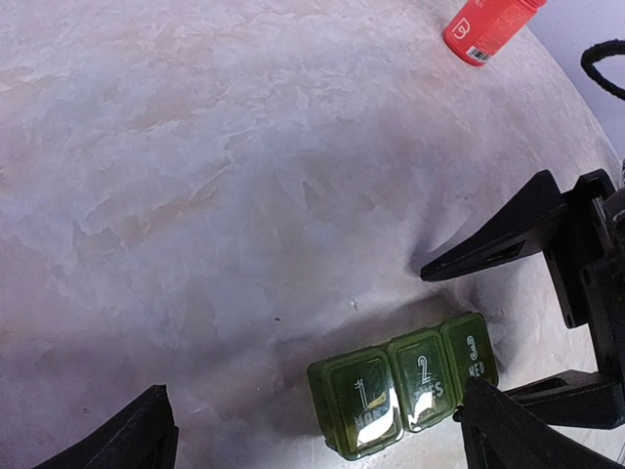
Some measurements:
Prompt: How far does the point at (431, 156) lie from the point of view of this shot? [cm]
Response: 20.9

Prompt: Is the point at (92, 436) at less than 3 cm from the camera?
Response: no

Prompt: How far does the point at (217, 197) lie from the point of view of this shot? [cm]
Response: 15.1

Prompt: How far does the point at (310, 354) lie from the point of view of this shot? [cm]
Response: 14.2

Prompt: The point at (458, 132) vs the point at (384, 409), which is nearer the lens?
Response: point at (384, 409)

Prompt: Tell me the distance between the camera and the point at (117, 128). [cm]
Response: 14.5

